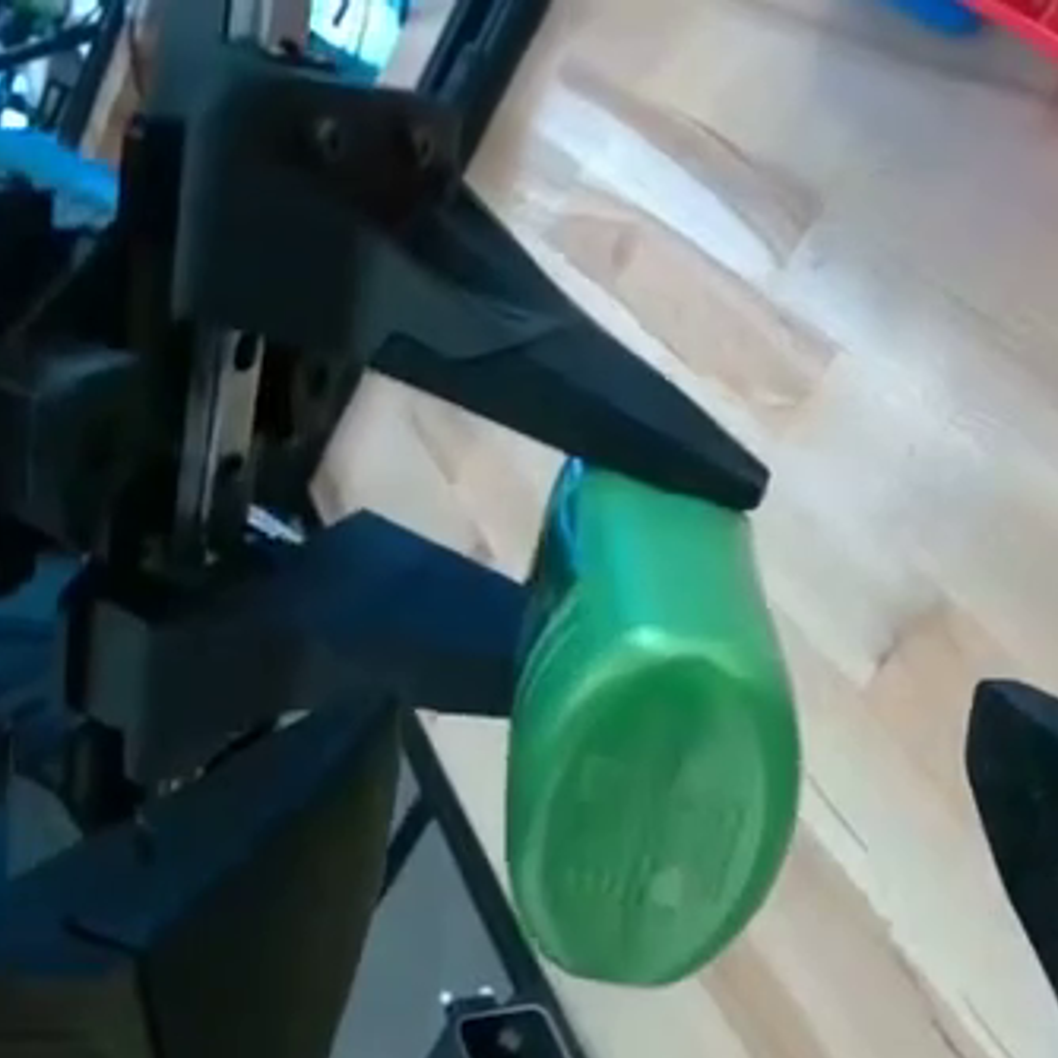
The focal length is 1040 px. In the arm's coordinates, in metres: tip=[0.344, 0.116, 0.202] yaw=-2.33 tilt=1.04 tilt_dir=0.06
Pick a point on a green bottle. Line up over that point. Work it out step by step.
Green bottle: pixel (654, 730)
Going straight down, the gripper lands at: (710, 745)
Error right in the image ≈ 0.001 m
Error up in the image ≈ 0.001 m
Image right, in the arm's axes = (cos(yaw), sin(yaw)) = (cos(-2.33), sin(-2.33)) = (-0.688, -0.725)
Image up, in the arm's axes = (-sin(yaw), cos(yaw)) = (0.725, -0.688)
Move = error right · image right + error up · image up = 0.001 · (-0.688, -0.725) + 0.001 · (0.725, -0.688) = (0.000, -0.001) m
Target = tip + move = (0.344, 0.116) + (0.000, -0.001) = (0.344, 0.115) m
Length of the move = √(0.000² + (-0.001)²) = 0.001 m
Lined up to begin with (within 0.02 m)? 0.001 < 0.02, so yes
